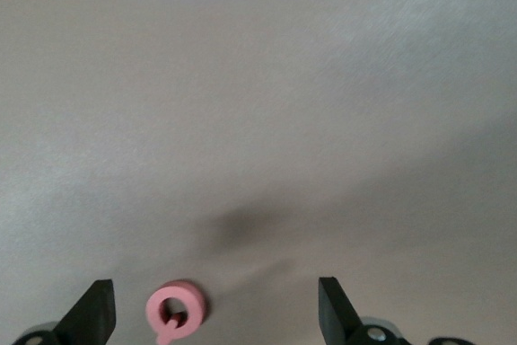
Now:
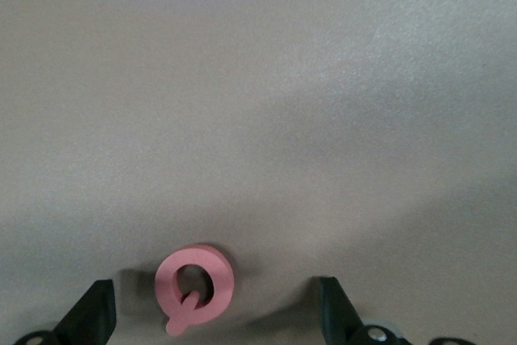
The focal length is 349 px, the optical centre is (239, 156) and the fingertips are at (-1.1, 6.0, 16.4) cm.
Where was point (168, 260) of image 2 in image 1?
[155, 294]
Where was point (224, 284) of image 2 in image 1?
[196, 311]
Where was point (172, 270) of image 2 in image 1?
[158, 302]
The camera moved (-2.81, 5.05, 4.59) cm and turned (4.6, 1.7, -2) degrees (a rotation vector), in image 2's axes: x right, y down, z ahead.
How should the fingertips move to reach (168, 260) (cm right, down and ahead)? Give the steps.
In image 1: (155, 294)
Lens distortion: small
Corrected for the turn = (155, 294) rotated by (-4.6, -1.7, 2) degrees = (135, 325)
Disparity in y = 325 - 260 = 65 px
Pixels from centre = 325 - 156 = 169 px
Depth = (focal length · move down - pixels from centre · move ahead) / disparity = (349 · 5.05 - 169 · 4.59) / 65 = (1762.45 - 775.71) / 65 = 986.74 / 65 = 15.2 cm
Right of the camera = (x - centre x) · depth / focal length = (168 - 239) · 15.2 / 349 = -3.1 cm
Down from the camera = (y - centre y) · depth / focal length = (260 - 156) · 15.2 / 349 = 4.5 cm
From the fingertips = (right, down, depth) - fingertips = (-3.1, 4.5, 15.2) - (-1.1, 6.0, 16.4) = (-2.0, -1.5, -1.2) cm
Between the fingers? maybe
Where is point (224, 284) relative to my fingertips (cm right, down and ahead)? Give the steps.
In image 1: (196, 311)
Lens distortion: small
Corrected for the turn = (196, 311) rotated by (-4.6, -1.7, 2) degrees = (177, 345)
Disparity in y = 345 - 284 = 61 px
Pixels from centre = 345 - 156 = 189 px
Depth = (focal length · move down - pixels from centre · move ahead) / disparity = (349 · 5.05 - 189 · 4.59) / 61 = (1762.45 - 867.51) / 61 = 894.94 / 61 = 14.7 cm
Right of the camera = (x - centre x) · depth / focal length = (224 - 239) · 14.7 / 349 = -0.6 cm
Down from the camera = (y - centre y) · depth / focal length = (284 - 156) · 14.7 / 349 = 5.4 cm
From the fingertips = (right, down, depth) - fingertips = (-0.6, 5.4, 14.7) - (-1.1, 6.0, 16.4) = (0.5, -0.6, -1.7) cm
Between the fingers? yes
